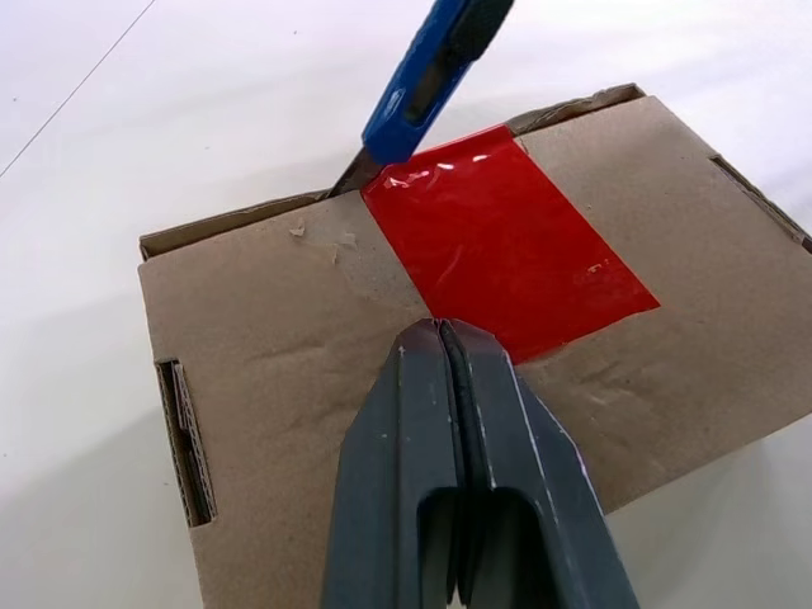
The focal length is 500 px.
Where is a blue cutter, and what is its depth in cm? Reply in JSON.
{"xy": [458, 31], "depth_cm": 10.0}
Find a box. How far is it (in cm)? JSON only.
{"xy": [281, 301], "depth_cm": 11.1}
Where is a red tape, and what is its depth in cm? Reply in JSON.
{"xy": [497, 253], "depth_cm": 12.0}
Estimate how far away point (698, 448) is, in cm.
9.2
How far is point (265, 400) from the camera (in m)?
0.099
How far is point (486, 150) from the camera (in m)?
0.139
